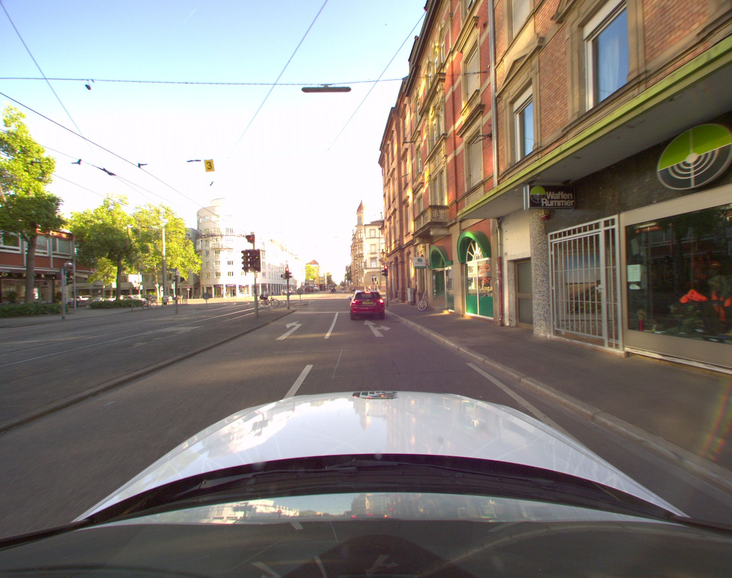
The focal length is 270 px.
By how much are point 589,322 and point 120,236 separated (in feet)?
130

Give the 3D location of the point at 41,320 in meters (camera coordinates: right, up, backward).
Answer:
(-21.70, -2.15, -18.00)

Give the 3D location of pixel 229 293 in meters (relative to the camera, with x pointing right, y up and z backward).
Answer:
(-37.24, -1.65, -71.79)

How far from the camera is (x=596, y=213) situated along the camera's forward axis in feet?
18.4

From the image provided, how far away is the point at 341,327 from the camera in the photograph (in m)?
10.8

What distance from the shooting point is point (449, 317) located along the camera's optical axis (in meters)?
12.1

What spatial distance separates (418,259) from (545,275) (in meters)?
9.85

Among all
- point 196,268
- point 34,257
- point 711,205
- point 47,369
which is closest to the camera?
point 711,205

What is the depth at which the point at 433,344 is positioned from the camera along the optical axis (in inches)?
292

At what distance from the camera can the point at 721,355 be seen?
3814 mm

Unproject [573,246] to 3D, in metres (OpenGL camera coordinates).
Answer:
(5.11, 1.02, -6.92)

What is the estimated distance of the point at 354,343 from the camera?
754cm

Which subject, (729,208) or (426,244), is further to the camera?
(426,244)

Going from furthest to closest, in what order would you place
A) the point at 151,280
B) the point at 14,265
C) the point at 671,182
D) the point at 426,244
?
the point at 151,280, the point at 14,265, the point at 426,244, the point at 671,182

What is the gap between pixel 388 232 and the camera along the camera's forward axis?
29001 mm

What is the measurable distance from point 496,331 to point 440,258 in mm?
7958

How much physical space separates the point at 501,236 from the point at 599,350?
191 inches

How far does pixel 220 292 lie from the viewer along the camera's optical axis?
7185cm

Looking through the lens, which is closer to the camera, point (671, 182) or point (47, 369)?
point (671, 182)

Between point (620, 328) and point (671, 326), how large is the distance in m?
0.67

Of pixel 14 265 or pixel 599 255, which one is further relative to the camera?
pixel 14 265

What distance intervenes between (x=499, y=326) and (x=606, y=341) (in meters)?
3.47

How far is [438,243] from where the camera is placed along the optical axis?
1506cm
